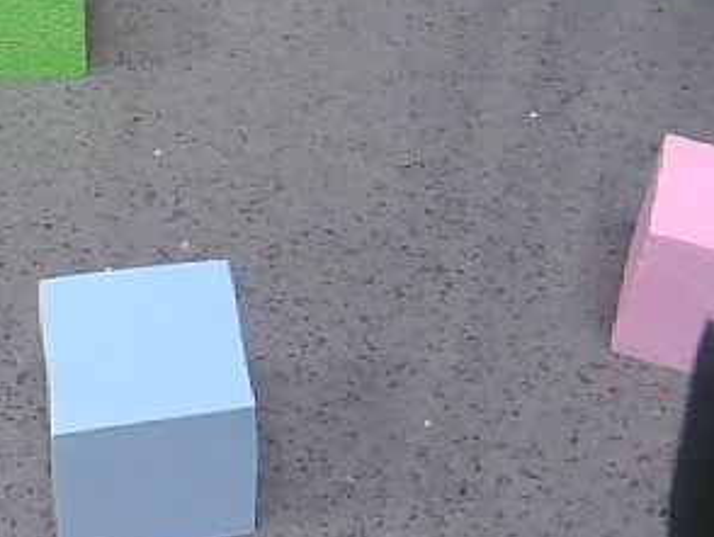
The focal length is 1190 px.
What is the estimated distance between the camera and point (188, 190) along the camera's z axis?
19.46 inches

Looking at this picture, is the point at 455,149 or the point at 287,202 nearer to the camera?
the point at 287,202

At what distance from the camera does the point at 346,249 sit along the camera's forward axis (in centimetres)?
47.6

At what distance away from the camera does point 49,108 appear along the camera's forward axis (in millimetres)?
527

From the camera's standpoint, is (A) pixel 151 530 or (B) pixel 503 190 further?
(B) pixel 503 190

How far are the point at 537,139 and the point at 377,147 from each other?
0.07 meters

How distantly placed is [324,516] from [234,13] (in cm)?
30.0

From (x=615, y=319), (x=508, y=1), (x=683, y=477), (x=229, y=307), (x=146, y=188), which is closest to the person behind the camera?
(x=683, y=477)

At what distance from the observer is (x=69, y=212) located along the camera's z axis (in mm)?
478

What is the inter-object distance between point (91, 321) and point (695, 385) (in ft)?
0.90

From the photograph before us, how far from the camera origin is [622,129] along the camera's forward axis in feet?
1.80

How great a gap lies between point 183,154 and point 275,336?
113mm

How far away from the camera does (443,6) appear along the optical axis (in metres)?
0.62

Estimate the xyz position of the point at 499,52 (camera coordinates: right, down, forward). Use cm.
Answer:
(7.1, -10.7, 59.0)

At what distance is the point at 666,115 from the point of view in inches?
22.07

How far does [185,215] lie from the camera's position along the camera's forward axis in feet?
1.58

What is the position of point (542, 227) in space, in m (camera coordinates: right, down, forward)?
(0.076, -0.017, 0.495)

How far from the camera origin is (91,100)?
533 mm

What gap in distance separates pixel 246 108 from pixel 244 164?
4.2 centimetres

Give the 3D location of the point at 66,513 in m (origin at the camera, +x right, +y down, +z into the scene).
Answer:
(-0.084, 0.071, 0.350)

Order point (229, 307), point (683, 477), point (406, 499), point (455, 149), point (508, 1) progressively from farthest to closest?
point (508, 1), point (455, 149), point (406, 499), point (229, 307), point (683, 477)

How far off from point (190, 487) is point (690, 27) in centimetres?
39.1

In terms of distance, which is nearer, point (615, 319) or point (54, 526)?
point (54, 526)
